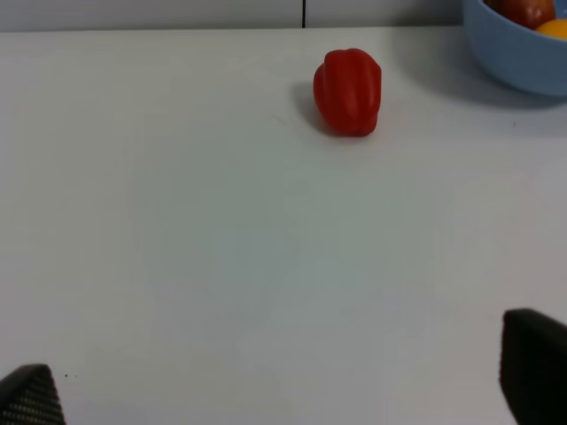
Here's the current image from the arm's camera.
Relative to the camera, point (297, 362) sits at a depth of 394mm.
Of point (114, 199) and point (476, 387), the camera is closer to point (476, 387).
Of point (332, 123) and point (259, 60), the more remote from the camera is point (259, 60).
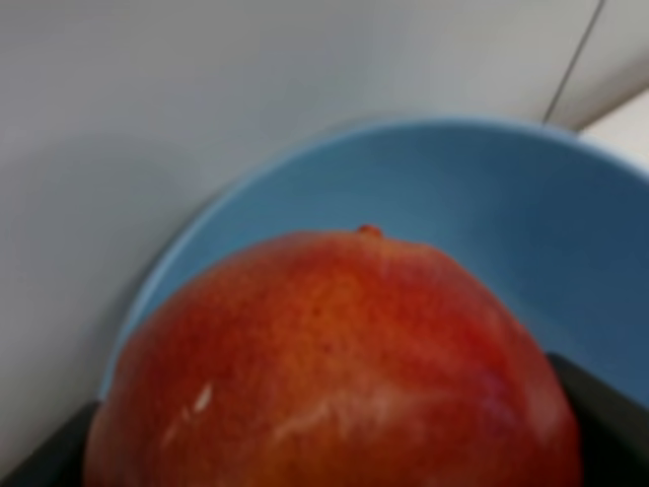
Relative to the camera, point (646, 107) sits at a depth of 328mm.
